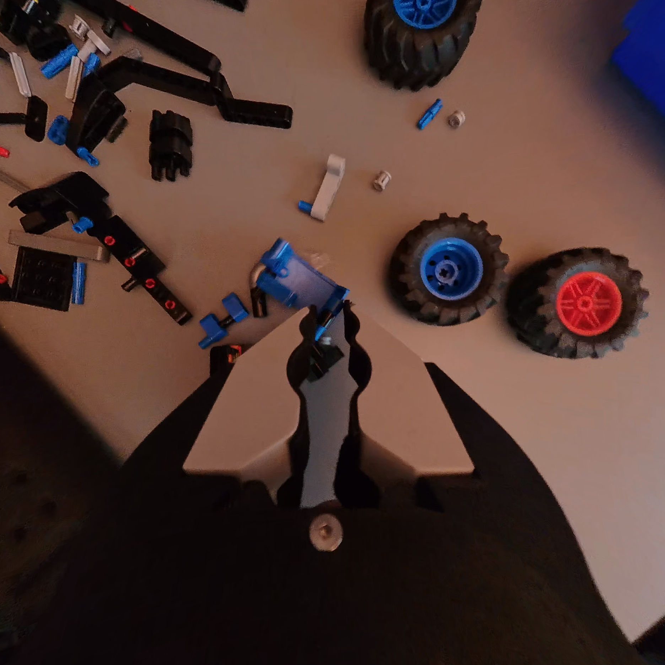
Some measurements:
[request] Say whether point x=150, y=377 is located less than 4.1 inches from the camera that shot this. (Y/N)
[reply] N
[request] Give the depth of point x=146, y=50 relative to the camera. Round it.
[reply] 6 inches
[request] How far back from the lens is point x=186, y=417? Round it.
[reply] 3 inches
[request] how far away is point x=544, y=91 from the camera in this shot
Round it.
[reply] 6 inches
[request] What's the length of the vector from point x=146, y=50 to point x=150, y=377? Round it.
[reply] 7 inches
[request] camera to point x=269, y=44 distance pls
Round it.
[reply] 6 inches
